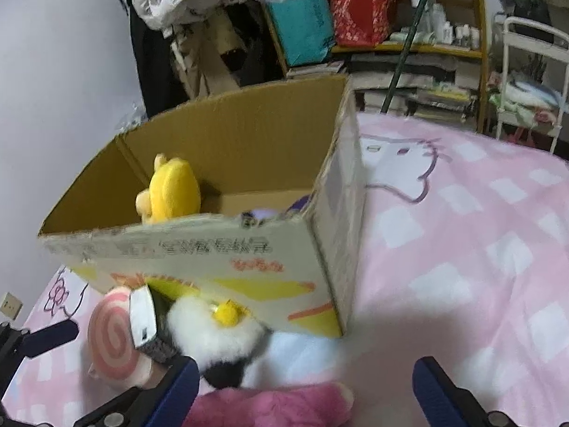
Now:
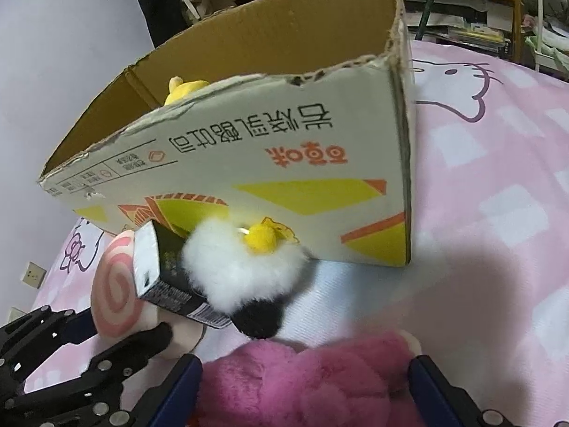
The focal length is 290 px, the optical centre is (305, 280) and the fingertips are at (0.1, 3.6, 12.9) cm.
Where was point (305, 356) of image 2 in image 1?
[260, 395]
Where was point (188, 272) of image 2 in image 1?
[171, 334]
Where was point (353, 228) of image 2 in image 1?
[295, 311]
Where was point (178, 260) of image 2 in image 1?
[166, 323]
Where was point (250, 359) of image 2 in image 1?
[217, 398]
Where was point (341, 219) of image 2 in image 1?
[285, 305]
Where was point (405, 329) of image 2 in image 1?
[341, 382]
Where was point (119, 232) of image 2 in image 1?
[106, 289]
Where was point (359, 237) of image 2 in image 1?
[301, 317]
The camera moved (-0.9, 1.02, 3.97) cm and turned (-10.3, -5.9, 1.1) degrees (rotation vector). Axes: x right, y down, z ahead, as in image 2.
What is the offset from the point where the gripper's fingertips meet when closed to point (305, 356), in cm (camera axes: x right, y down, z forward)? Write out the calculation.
Same point in image 1: (260, 395)
Lens distortion: too large to triangulate
Depth by eye ~ 9.9 cm
Right of the camera = (x - centre x) * depth / focal length = (305 - 305) * 9.9 / 290 = 0.0 cm
Down from the camera = (y - centre y) * depth / focal length = (356 - 280) * 9.9 / 290 = 2.6 cm
From the fingertips = (right, down, depth) - fingertips = (0.0, 2.6, 9.9) - (0.1, 3.6, 12.9) = (-0.1, -1.0, -3.0) cm
Between the fingers? maybe
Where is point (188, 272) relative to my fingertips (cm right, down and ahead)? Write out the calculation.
Same point in image 1: (171, 334)
Lens distortion: too large to triangulate
Depth by eye ~ 12.7 cm
Right of the camera ~ -5.4 cm
Down from the camera ~ -0.4 cm
From the fingertips = (right, down, depth) - fingertips = (-5.4, -0.4, 12.7) - (0.1, 3.6, 12.9) = (-5.5, -4.0, -0.2) cm
Between the fingers? no
